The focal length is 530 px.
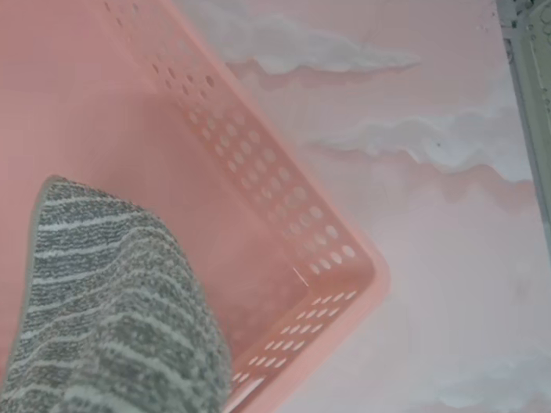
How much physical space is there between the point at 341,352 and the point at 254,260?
9.0cm

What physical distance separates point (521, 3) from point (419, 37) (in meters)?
0.141

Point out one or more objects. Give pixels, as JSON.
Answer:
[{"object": "square dishcloth", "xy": [114, 332]}]

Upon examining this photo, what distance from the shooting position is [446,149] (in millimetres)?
479

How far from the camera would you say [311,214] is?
34.9 cm

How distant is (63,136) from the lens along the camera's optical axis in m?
0.366

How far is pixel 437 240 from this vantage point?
452 mm

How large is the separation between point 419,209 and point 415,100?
8.9 cm

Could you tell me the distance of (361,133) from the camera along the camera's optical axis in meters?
0.458

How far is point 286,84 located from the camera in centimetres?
44.7

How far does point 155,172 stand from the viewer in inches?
15.11

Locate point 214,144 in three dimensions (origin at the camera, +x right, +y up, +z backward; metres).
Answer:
(-0.048, 0.042, -0.386)

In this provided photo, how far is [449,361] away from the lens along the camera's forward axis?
0.425 meters

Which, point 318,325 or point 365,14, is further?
point 365,14

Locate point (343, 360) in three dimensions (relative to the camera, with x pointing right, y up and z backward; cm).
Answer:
(4.6, -10.6, -40.2)

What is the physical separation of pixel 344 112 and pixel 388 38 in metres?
0.081

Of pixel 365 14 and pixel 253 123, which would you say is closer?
pixel 253 123
